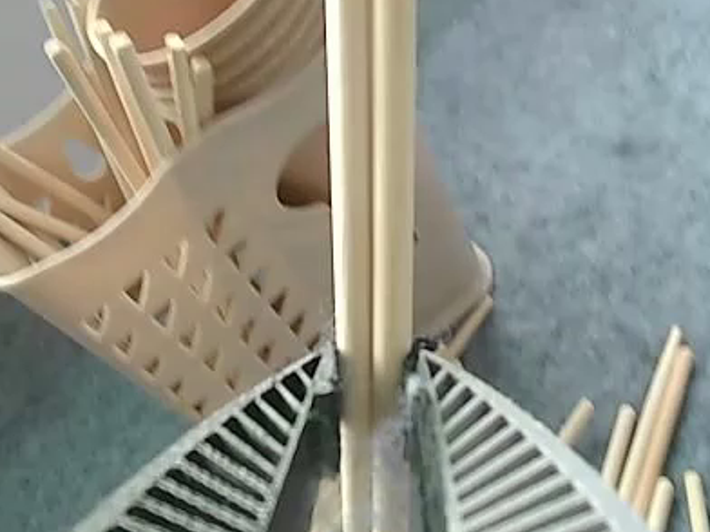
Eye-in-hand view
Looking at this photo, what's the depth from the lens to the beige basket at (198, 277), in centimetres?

The range from the camera to the beige basket at (198, 277) is 27.1 cm.

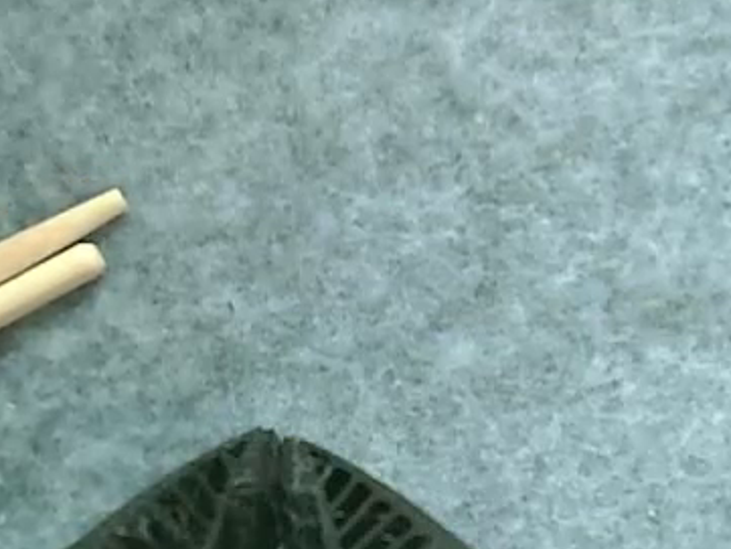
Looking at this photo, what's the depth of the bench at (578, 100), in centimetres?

The range from the camera to the bench at (578, 100) is 14.8 cm.

